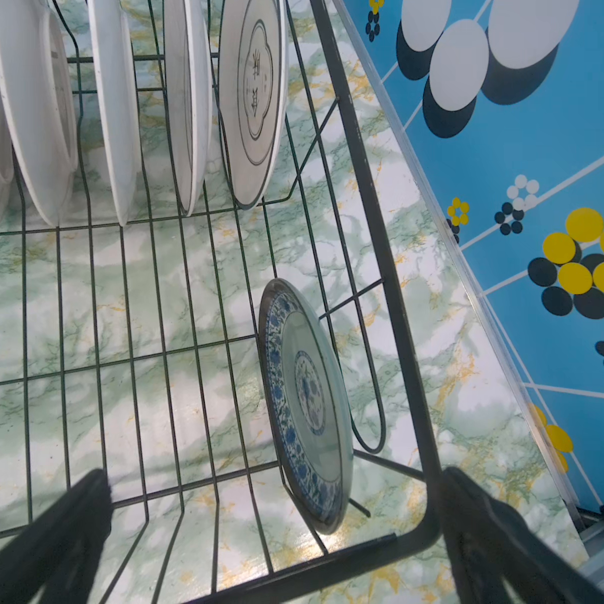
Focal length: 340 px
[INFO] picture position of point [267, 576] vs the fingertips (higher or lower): Lower
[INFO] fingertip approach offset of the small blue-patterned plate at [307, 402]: 4 inches
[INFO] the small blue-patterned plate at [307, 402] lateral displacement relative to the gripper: Right by 1 inch
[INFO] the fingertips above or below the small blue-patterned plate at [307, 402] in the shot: Below
